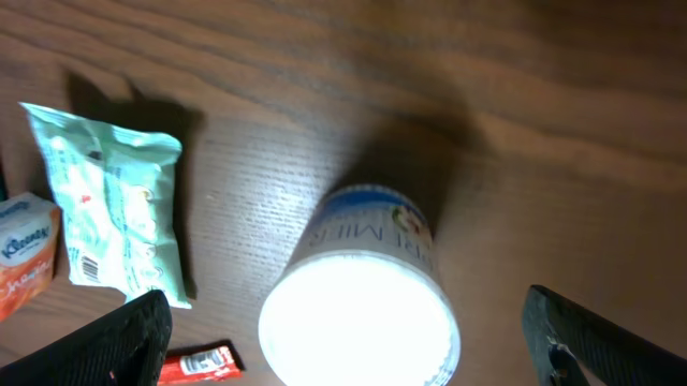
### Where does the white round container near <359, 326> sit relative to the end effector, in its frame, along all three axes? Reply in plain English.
0.7 cm right, 3.2 cm down and 2.9 cm forward to reach the white round container.

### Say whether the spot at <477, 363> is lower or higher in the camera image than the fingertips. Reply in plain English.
In the camera image, the spot at <477, 363> appears lower than the fingertips.

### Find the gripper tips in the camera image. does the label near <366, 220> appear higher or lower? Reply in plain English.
The label near <366, 220> is higher in the camera image.

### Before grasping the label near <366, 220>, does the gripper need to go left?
nope

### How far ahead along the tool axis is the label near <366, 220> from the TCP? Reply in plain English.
Roughly 6.2 cm ahead of the tips.

